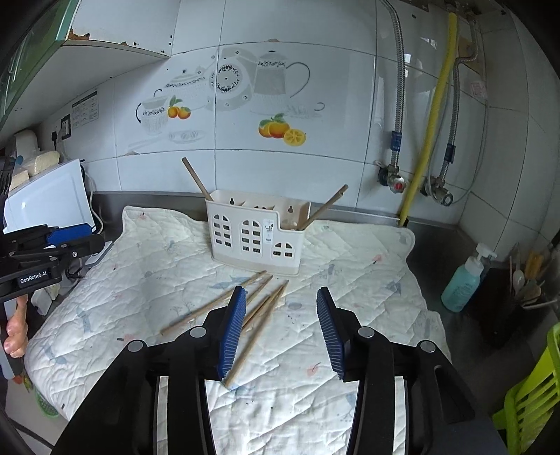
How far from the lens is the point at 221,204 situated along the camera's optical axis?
0.377 metres

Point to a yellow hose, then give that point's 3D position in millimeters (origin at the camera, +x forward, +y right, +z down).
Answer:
(431,123), at (301, 300, -227)

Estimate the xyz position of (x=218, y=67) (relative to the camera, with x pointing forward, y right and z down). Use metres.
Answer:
(0.339, -0.127, -0.362)

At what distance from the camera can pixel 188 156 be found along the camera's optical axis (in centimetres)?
45.2

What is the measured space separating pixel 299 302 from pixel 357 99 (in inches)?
16.31

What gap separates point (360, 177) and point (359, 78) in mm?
219

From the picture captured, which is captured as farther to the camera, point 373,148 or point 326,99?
point 373,148

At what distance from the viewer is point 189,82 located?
35.6 cm

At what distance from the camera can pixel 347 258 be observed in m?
0.486

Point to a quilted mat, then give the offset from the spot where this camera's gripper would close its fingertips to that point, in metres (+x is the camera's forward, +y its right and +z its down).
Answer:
(350,266), offset (0.335, 0.160, 0.027)

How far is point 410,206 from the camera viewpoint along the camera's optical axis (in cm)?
44.8

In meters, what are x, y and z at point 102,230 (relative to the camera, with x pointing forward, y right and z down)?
(0.539, -0.586, -0.027)

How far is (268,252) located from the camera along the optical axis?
16.13 inches

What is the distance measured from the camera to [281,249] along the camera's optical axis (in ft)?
1.319

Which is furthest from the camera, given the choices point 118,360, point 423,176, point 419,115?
point 423,176

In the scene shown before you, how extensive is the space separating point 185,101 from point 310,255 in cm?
46.1

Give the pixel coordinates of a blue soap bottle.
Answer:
[467, 280]

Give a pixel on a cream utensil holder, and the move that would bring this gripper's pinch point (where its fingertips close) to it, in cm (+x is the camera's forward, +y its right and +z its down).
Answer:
(256, 235), offset (26.5, -4.3, -4.1)

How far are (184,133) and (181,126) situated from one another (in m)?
0.021

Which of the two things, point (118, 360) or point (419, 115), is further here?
point (419, 115)

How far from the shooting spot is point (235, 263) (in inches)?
17.37

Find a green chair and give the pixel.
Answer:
[532, 396]
